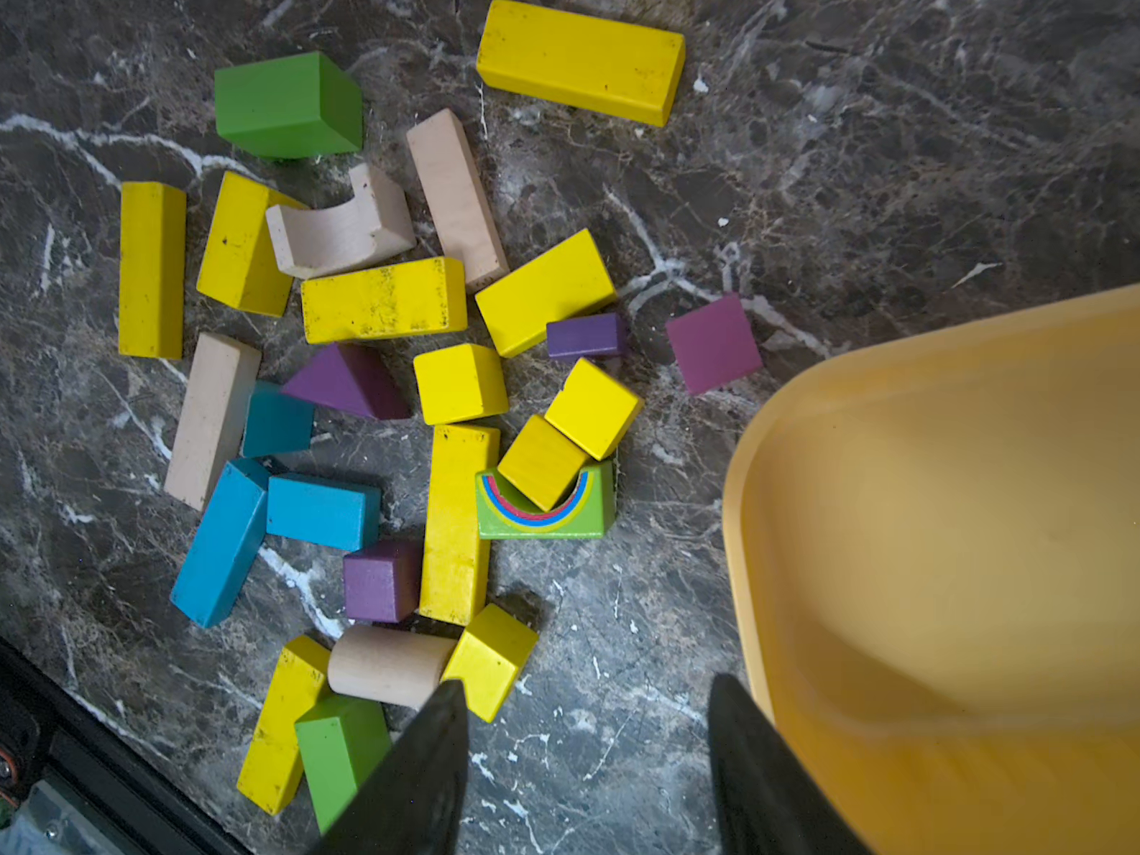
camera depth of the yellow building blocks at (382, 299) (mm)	229
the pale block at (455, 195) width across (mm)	28
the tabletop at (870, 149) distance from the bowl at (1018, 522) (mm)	153
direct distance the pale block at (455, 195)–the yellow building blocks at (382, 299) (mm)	57
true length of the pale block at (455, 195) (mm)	78
